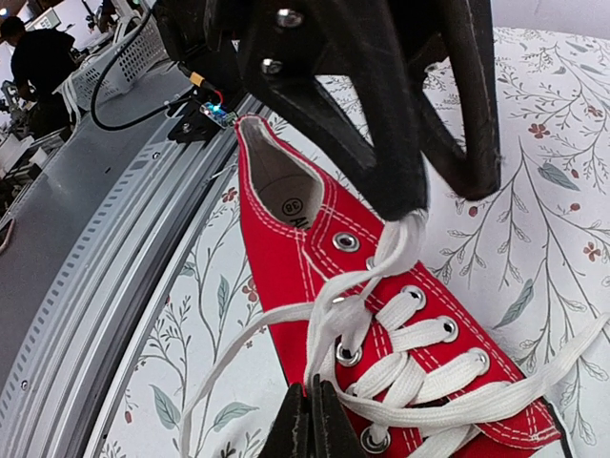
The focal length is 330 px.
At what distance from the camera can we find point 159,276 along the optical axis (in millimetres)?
225

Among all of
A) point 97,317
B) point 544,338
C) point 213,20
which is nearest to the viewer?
point 213,20

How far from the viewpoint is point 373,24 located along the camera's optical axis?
0.213 ft

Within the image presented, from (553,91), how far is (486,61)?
0.757 ft

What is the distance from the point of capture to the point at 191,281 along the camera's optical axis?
0.214 meters

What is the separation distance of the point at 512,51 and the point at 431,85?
130mm

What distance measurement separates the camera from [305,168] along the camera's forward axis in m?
0.159

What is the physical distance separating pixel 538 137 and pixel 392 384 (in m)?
0.215

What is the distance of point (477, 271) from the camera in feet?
0.517

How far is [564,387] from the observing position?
0.106 m

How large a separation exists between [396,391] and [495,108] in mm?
95

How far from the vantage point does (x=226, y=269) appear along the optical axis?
21.0 centimetres

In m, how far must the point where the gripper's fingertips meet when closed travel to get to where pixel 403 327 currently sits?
0.037

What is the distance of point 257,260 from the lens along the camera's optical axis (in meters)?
0.141

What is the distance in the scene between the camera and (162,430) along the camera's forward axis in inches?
5.97

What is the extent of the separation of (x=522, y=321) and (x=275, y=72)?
15.7 cm

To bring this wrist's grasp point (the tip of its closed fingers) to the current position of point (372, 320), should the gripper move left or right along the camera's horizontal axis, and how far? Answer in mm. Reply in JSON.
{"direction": "right", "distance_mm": 21}

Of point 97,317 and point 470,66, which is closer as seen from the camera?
point 470,66

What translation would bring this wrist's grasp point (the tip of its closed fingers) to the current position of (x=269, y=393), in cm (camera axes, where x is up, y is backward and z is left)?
(-3.3, -5.9, 2.0)

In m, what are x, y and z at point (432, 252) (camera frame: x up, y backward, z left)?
(-0.014, -0.173, -0.071)

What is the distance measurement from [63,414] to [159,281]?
0.454 ft

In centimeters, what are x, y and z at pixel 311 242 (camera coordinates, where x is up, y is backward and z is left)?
(-0.6, -12.2, -0.2)

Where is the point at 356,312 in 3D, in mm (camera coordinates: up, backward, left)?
(-28, -104, -17)

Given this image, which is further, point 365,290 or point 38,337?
point 38,337

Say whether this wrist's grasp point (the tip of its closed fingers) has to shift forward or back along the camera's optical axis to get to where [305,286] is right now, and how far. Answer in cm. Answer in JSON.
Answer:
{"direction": "forward", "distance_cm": 2.4}

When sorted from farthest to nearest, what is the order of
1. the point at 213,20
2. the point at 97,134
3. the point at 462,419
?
the point at 97,134 → the point at 213,20 → the point at 462,419

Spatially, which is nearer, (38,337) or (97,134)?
(38,337)
